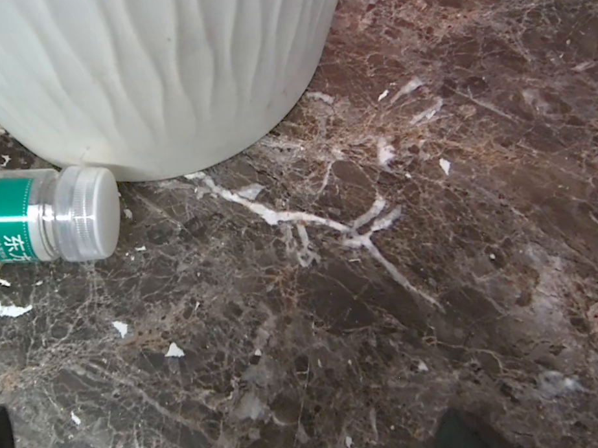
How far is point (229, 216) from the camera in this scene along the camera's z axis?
0.735 ft

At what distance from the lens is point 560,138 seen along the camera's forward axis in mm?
258

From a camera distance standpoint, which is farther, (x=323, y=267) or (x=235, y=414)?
(x=323, y=267)

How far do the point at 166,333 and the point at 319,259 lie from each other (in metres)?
0.081

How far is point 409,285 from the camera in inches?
8.79

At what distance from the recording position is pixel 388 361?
211mm

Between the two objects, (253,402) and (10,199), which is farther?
(253,402)

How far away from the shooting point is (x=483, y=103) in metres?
0.261

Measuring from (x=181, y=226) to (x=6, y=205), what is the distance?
0.083 metres

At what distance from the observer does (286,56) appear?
182 millimetres

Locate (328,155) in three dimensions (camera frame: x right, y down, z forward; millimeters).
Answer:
(14, -35, 241)

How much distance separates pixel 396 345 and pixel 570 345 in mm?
76

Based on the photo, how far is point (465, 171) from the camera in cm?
24.6

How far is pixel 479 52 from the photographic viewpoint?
0.891 feet

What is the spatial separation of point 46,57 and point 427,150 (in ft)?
0.632

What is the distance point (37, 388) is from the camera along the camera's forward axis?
0.188m

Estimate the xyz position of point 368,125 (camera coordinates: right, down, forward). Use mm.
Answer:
(36, -52, 249)

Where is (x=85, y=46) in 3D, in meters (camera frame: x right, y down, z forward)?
(-0.065, -0.050, 0.119)

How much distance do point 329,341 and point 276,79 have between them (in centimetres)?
11.4

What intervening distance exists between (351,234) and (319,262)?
0.022 m

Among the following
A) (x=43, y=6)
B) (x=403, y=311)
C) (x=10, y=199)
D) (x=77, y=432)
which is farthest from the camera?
(x=403, y=311)

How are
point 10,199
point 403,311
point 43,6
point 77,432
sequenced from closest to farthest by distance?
point 43,6, point 10,199, point 77,432, point 403,311

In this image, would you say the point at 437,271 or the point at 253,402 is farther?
the point at 437,271
